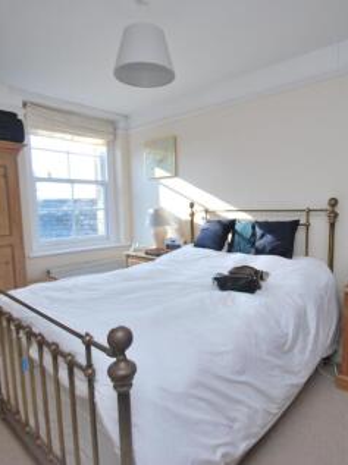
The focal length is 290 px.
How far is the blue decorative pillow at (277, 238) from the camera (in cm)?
246.4
